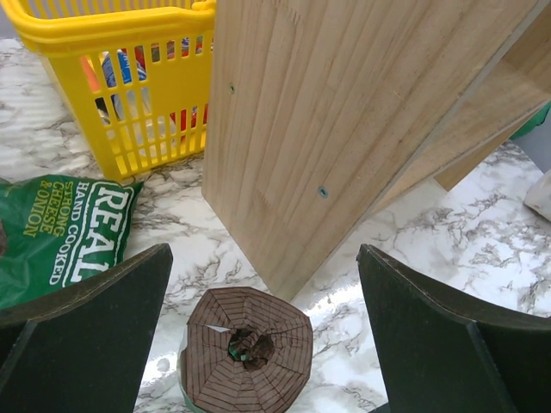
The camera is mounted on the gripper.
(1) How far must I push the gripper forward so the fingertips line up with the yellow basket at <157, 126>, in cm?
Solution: 25.7 cm forward.
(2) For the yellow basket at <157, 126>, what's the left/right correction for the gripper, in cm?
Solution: That's 13.8 cm left.
